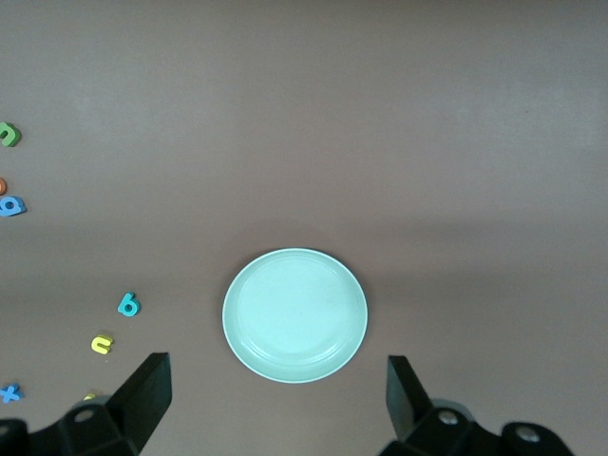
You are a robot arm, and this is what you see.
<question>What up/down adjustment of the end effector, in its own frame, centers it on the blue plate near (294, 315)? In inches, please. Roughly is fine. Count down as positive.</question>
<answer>4</answer>
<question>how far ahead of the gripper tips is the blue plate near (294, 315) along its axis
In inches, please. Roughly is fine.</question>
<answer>14</answer>
